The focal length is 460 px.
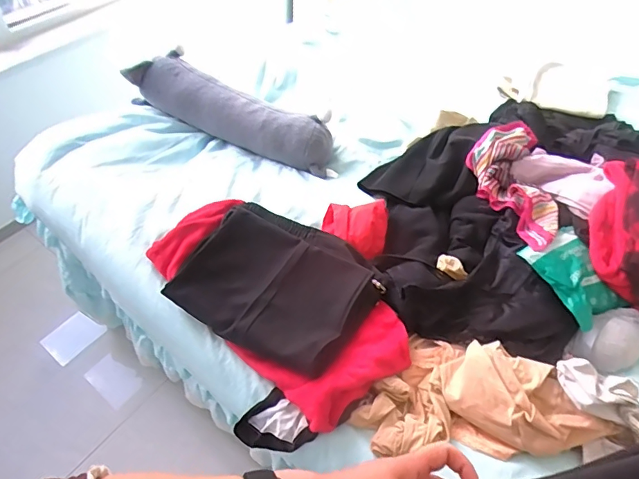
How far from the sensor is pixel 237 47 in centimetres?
143.8

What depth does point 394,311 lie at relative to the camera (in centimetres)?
86.3

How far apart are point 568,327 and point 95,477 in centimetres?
82.0

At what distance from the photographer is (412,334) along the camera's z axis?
0.868m

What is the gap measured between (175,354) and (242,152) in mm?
534

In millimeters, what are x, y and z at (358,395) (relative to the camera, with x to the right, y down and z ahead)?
(65, 261, 771)

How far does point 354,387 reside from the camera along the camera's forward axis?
764 millimetres

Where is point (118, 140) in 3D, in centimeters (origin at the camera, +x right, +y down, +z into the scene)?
(-49.1, -24.1, 113.0)

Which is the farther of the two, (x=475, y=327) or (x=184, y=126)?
(x=184, y=126)

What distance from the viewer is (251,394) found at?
828 mm

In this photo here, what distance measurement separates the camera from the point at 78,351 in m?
2.244

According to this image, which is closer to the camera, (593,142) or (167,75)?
(593,142)

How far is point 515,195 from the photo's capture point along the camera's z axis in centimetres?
101.7

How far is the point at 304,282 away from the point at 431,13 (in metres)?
1.304

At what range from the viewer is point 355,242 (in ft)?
3.143

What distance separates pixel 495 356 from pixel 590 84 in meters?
1.026

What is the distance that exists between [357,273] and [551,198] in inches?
18.98

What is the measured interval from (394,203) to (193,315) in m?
0.509

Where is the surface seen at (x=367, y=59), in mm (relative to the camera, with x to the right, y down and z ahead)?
(158, -589, 1508)

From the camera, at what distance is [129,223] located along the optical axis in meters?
0.991

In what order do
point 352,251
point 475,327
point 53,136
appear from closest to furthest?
1. point 475,327
2. point 352,251
3. point 53,136

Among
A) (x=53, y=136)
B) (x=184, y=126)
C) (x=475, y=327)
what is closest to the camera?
(x=475, y=327)

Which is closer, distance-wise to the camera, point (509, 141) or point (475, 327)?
point (475, 327)
